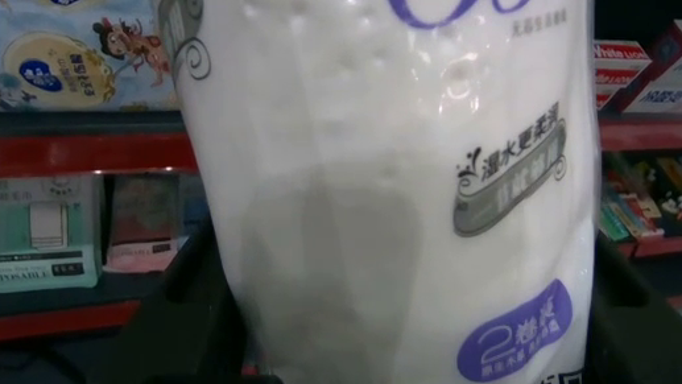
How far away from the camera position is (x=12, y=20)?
0.339 metres

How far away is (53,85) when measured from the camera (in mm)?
378

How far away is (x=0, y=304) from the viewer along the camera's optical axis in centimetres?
69.9

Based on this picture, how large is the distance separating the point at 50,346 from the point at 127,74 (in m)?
0.885

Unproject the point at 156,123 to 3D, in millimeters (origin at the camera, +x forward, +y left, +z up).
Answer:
(419, 178, 66)

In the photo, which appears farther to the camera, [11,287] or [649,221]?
[649,221]

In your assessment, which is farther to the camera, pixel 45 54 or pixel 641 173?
pixel 641 173

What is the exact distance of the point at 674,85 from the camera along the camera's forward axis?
1.677 ft

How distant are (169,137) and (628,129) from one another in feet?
1.815

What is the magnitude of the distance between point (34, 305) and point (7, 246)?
104 millimetres

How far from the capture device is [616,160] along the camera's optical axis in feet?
3.434

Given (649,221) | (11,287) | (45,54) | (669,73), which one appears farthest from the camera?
(649,221)

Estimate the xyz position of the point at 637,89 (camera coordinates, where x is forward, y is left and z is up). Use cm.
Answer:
(51.5, -36.3, 12.6)

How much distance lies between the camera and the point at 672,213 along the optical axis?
38.70 inches

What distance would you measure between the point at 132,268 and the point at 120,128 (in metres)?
0.412

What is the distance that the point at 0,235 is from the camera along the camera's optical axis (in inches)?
27.15

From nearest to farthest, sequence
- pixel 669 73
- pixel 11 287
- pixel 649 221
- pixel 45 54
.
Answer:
pixel 45 54
pixel 669 73
pixel 11 287
pixel 649 221

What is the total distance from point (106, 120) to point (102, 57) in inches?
2.62

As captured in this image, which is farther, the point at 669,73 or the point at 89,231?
the point at 89,231

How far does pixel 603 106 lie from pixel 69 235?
0.815m

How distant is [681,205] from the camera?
100.3 centimetres

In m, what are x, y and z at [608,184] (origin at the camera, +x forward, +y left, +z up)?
(0.995, -0.630, 0.018)

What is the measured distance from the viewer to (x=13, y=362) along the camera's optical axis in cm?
96.4
